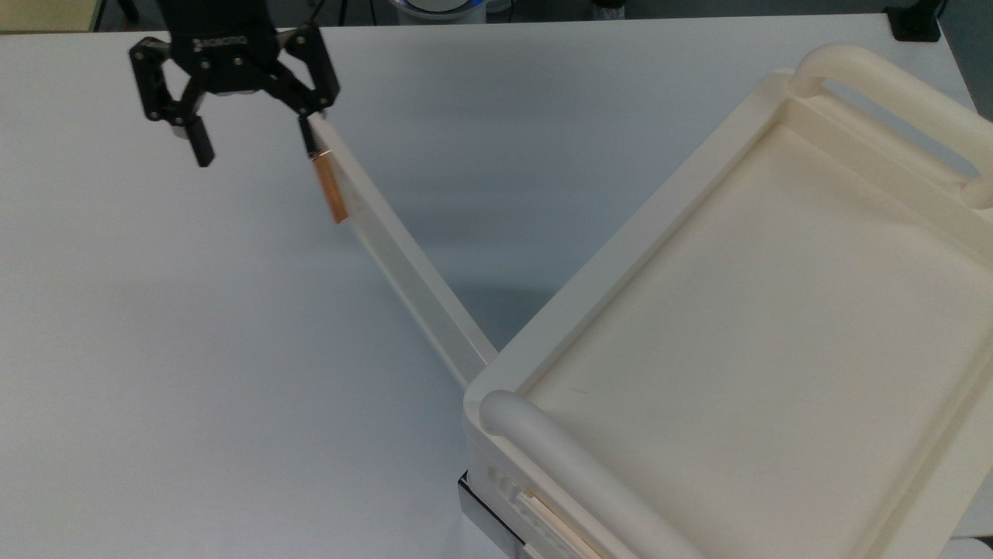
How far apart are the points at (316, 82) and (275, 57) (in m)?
0.034
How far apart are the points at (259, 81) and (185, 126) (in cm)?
8.3
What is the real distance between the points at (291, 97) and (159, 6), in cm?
10.6
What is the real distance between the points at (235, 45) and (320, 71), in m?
0.064
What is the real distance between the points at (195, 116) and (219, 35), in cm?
8.1
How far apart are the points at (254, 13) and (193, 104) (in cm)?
9.2
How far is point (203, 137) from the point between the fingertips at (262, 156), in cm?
4.8
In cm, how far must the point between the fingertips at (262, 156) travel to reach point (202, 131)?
5.1
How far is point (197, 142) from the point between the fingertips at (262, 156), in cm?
5.1
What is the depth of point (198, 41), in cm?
51.3
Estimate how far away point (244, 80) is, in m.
0.531
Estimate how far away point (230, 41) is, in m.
0.512
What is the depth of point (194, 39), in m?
0.512
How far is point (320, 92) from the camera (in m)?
0.535
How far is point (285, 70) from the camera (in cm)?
54.8
